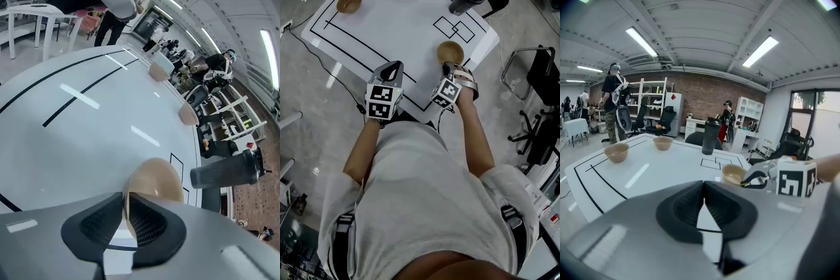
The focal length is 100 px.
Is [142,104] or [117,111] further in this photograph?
[142,104]

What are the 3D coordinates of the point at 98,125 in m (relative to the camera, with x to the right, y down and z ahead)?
(-0.068, -0.024, 0.153)

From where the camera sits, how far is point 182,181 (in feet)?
0.817

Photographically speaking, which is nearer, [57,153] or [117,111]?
[57,153]

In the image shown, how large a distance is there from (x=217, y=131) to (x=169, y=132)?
138.34 inches

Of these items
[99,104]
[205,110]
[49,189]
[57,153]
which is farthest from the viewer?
[205,110]

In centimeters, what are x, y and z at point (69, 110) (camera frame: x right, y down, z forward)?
(-11.0, -4.9, 12.9)

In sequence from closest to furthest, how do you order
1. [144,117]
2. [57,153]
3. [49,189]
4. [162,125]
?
[49,189]
[57,153]
[144,117]
[162,125]

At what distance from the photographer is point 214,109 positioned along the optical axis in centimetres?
301.3

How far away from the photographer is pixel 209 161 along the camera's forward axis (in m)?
2.208

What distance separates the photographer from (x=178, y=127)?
13.93 inches

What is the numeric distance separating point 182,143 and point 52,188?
35.3 centimetres

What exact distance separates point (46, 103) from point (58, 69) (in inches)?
3.87

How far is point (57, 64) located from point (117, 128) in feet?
0.661

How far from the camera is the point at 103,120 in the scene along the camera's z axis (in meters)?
0.163

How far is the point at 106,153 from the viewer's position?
14.4 centimetres

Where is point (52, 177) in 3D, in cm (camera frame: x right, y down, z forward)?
(-10.2, 4.5, 8.5)

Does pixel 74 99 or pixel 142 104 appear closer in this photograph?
pixel 74 99

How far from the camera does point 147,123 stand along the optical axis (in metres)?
0.239

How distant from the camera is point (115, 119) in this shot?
0.181 meters

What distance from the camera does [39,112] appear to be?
96mm

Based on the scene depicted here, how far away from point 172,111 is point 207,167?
240 mm

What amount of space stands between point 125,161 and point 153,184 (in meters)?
0.059
